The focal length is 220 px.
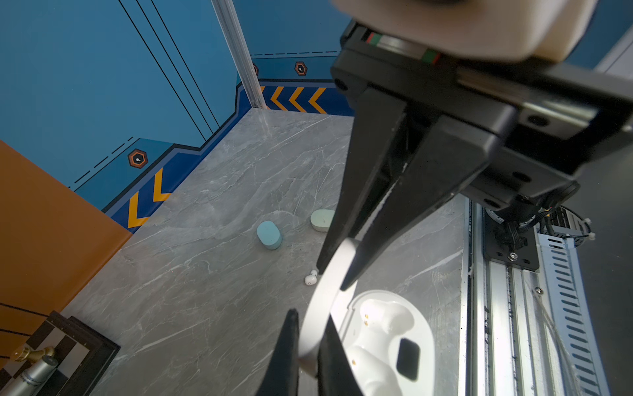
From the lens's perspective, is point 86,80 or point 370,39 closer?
point 370,39

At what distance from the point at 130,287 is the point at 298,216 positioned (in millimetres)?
375

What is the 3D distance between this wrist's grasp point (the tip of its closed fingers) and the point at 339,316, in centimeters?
1.9

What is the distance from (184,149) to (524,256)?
818mm

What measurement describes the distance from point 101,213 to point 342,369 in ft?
2.190

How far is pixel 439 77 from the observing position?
8.2cm

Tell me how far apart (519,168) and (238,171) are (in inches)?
24.20

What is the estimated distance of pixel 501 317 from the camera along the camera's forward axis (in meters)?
0.323

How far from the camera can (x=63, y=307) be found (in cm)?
47.9

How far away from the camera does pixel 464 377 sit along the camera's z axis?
29.2cm

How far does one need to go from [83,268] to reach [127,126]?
1.047ft

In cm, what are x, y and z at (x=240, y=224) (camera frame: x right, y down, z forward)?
(-16.1, 6.6, 51.1)

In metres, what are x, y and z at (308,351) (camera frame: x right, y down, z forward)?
(0.000, 0.047, 0.070)

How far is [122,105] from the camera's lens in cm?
51.5

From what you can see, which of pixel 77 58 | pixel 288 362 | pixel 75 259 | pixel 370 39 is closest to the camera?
pixel 288 362

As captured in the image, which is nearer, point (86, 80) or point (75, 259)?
point (86, 80)

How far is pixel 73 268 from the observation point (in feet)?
1.598

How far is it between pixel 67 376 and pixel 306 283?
39.2 cm

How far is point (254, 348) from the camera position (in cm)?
35.4

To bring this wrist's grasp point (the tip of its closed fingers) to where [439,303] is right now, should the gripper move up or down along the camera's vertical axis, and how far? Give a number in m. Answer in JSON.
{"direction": "down", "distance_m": 0.109}

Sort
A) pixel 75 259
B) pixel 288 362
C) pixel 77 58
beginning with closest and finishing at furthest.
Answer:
pixel 288 362 < pixel 77 58 < pixel 75 259

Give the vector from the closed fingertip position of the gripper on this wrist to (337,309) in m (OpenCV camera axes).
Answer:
(0.013, 0.000, 0.010)

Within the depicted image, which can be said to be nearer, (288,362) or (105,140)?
(288,362)

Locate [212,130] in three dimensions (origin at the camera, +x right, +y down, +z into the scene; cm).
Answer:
(-32.7, -20.0, 74.9)

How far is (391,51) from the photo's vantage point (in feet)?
0.301

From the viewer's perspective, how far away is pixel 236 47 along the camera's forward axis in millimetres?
739

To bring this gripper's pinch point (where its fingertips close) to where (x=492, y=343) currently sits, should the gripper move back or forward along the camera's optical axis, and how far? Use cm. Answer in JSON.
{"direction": "forward", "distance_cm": 21.1}
